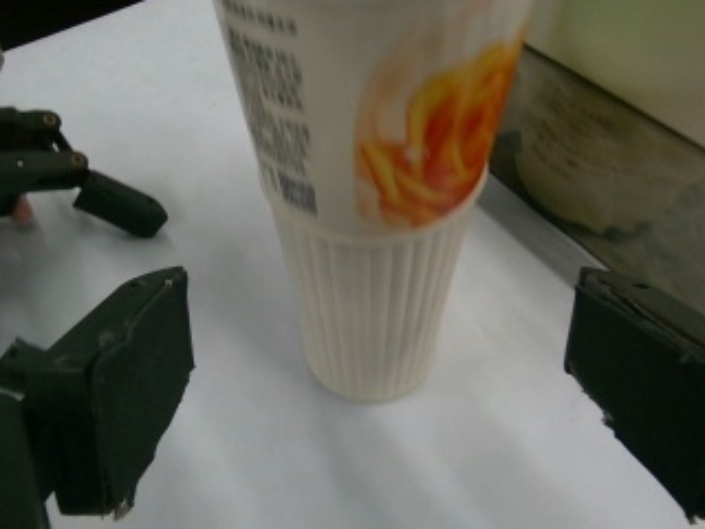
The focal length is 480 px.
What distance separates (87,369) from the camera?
0.061 meters

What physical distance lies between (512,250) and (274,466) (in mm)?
146

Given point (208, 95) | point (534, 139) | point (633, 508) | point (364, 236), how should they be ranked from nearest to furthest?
point (364, 236)
point (633, 508)
point (534, 139)
point (208, 95)

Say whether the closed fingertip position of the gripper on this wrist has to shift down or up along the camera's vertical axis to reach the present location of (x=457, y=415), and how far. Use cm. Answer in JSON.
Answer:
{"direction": "down", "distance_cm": 5.4}

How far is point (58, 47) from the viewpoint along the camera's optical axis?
0.347 m

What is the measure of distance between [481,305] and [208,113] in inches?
8.04

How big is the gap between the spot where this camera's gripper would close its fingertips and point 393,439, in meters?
0.098

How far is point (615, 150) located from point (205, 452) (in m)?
0.199

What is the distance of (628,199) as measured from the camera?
0.196 meters

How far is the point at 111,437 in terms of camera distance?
0.066 meters

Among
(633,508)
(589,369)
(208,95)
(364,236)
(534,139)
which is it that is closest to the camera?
(589,369)

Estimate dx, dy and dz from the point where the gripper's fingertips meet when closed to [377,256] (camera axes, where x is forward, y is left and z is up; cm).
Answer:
(1.4, -0.2, 0.8)

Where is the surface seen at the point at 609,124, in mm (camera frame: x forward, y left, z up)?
(185, -98, 53)

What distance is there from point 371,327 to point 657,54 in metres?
0.132

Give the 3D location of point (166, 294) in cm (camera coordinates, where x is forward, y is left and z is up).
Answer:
(8.3, 3.3, -0.5)

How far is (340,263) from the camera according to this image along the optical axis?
5.15 inches

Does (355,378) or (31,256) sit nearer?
(355,378)

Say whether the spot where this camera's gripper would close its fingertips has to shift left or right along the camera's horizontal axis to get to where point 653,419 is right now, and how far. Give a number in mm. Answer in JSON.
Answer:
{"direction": "right", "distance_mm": 42}

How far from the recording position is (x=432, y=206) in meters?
0.118

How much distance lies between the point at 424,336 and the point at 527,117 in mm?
116

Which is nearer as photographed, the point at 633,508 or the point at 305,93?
the point at 305,93

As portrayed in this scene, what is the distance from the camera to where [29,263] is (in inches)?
9.45

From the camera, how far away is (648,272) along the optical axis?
20.7 centimetres

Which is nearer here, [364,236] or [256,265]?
[364,236]

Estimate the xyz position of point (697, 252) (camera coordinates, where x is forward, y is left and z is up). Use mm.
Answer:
(182, -129, 5)

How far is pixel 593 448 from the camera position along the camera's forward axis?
18.4 centimetres
